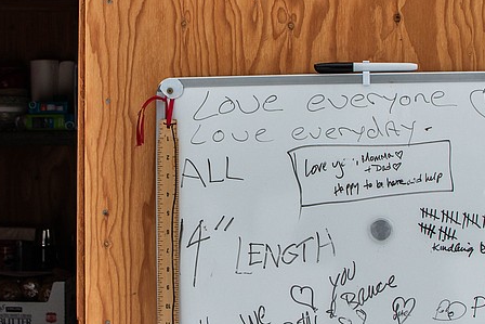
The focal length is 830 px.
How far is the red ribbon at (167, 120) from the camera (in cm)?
191.3
